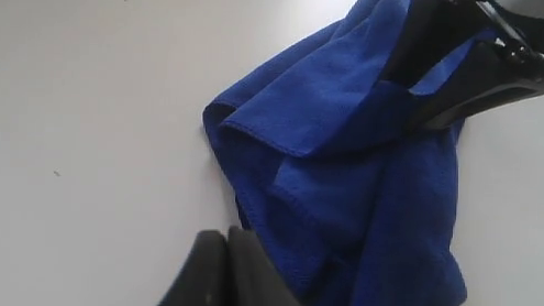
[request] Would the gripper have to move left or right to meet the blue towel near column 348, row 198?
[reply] right
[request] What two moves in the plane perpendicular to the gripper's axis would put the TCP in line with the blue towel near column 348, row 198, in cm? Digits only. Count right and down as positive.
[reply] (7.4, 7.9)
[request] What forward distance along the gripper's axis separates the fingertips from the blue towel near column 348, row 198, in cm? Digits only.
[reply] 17.9
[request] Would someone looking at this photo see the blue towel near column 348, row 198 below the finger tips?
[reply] no
